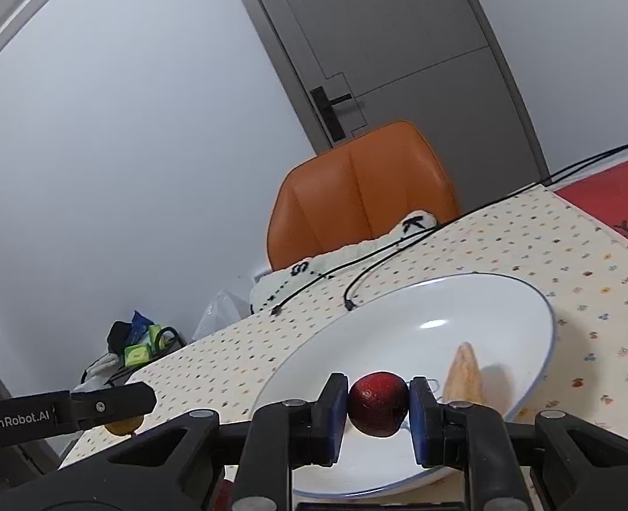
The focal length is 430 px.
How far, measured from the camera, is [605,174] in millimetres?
449

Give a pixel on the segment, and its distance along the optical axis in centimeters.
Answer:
(464, 384), 20.2 centimeters

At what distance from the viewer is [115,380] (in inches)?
78.98

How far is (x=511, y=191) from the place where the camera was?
169.1 cm

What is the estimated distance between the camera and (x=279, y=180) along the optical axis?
5.945 ft

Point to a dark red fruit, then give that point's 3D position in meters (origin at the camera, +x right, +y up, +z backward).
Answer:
(378, 403), at (0.019, -0.045, -0.123)

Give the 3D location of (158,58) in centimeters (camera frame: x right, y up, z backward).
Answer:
(-72.7, 88.3, -170.4)

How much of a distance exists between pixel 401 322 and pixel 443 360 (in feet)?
0.19

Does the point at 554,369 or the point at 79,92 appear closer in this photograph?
the point at 554,369

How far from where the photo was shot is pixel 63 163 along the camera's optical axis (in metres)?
1.89

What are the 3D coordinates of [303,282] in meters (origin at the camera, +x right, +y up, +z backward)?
(-0.022, -0.057, -0.910)

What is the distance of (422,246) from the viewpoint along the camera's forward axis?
0.55m

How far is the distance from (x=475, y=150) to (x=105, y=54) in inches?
69.26

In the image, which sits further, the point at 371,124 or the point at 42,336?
the point at 42,336

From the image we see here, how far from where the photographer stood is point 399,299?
34.1 cm

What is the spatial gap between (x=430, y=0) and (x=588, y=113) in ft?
2.75

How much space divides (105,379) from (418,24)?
2.19m

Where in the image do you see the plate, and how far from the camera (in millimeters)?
[415,328], 323 millimeters

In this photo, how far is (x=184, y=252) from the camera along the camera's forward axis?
194.9 centimetres
